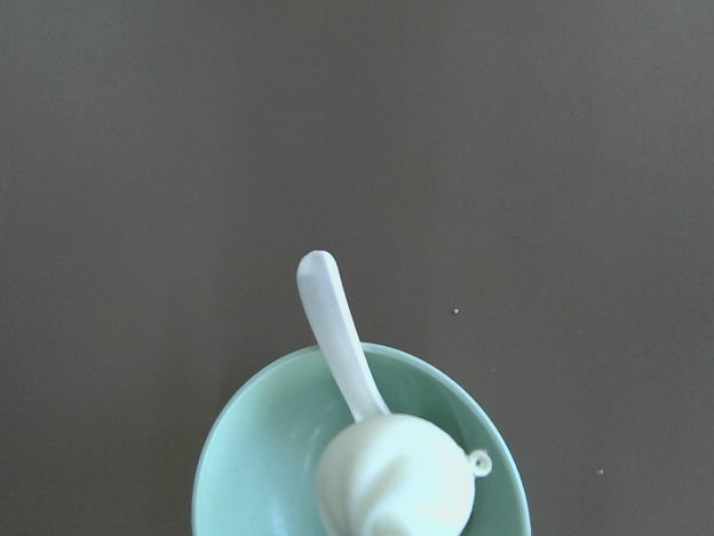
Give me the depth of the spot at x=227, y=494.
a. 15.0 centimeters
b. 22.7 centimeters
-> b
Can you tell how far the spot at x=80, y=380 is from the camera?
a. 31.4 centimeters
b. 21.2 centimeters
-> a
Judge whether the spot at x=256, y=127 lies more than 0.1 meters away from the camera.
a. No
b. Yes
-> b
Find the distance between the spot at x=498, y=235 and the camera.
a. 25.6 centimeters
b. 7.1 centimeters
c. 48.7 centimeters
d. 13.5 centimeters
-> a
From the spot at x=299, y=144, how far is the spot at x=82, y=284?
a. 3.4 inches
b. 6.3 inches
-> b
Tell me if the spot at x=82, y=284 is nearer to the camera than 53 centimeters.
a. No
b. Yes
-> b
